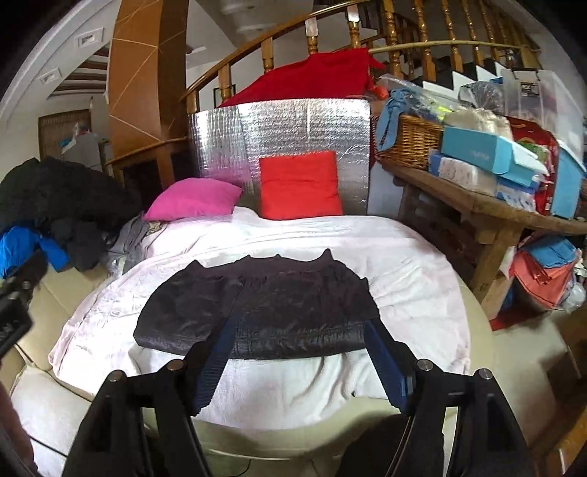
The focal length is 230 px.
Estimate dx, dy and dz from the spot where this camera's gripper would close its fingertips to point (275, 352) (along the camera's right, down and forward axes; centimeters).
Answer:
(-4.1, 13.7, 25.5)

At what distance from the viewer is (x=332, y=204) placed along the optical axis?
1.079 metres

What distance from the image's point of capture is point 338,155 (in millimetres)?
1131

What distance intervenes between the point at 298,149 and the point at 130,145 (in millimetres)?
941

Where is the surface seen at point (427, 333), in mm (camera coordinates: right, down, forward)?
(283, 166, 411)

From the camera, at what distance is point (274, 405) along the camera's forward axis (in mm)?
313

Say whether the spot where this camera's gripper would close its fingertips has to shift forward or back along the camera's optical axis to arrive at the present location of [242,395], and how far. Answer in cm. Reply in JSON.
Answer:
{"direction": "forward", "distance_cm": 19.6}

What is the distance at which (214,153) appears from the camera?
1121 mm

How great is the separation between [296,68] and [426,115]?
72.5 centimetres

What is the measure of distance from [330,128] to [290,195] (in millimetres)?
434

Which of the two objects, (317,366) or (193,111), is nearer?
(317,366)

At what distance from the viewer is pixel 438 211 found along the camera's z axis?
96.3cm

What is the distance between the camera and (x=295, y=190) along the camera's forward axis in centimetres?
108.3

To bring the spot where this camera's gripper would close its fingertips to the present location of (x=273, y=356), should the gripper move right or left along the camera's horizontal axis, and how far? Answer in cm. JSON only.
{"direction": "left", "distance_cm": 4.5}

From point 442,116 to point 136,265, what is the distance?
1305 millimetres

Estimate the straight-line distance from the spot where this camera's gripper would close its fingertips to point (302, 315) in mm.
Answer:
340

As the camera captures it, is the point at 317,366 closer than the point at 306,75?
Yes

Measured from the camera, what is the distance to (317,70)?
87.7cm

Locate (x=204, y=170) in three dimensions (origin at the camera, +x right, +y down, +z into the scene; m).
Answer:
(-0.545, -0.507, 1.167)

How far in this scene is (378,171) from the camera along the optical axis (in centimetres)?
117.6

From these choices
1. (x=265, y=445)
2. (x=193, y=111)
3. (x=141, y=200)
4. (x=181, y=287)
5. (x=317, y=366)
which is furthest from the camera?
(x=193, y=111)

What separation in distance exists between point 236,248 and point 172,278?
0.284m

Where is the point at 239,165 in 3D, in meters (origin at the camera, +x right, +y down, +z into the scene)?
(-0.330, -0.520, 1.171)

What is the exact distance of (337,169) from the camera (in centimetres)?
117.5

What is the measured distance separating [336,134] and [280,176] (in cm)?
38.6

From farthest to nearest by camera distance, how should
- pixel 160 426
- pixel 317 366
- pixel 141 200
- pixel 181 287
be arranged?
1. pixel 141 200
2. pixel 181 287
3. pixel 317 366
4. pixel 160 426

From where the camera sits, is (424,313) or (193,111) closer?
(424,313)
